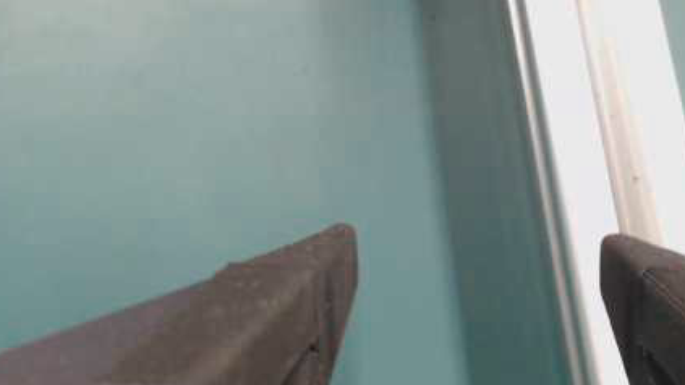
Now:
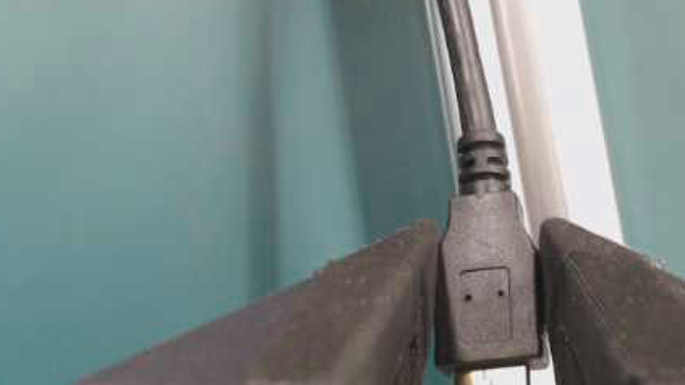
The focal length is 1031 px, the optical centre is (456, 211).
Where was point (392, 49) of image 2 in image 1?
[476, 40]
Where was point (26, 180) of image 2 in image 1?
[129, 141]
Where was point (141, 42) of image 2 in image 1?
[244, 27]
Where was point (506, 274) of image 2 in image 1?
moved
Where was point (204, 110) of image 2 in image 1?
[300, 87]
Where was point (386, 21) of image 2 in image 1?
[471, 17]
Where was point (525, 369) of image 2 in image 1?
moved
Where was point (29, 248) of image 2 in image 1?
[127, 202]
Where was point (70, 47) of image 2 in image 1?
[179, 29]
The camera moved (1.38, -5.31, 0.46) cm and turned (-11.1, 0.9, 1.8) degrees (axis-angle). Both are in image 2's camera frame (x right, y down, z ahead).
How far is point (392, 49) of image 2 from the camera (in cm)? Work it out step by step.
In image 1: (476, 40)
Lens distortion: small
Corrected for the turn = (476, 40) rotated by (11.1, -0.9, -1.8) degrees = (451, -175)
Parallax in y = -175 - 49 = -224 px
Pixels from centre = -175 - 211 = -386 px
Depth = (focal length * move down - pixels from centre * move ahead) / parallax = (1031 * (-5.31) - (-386) * 0.46) / (-224) = (-5474.61 - (-177.56)) / (-224) = -5297.05 / (-224) = 23.6 cm
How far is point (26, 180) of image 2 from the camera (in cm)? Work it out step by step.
In image 1: (129, 141)
Lens distortion: small
Corrected for the turn = (129, 141) rotated by (11.1, -0.9, -1.8) degrees = (95, -55)
Parallax in y = -55 - 180 = -235 px
Pixels from centre = -55 - 211 = -266 px
Depth = (focal length * move down - pixels from centre * move ahead) / parallax = (1031 * (-5.31) - (-266) * 0.46) / (-235) = (-5474.61 - (-122.36)) / (-235) = -5352.25 / (-235) = 22.8 cm
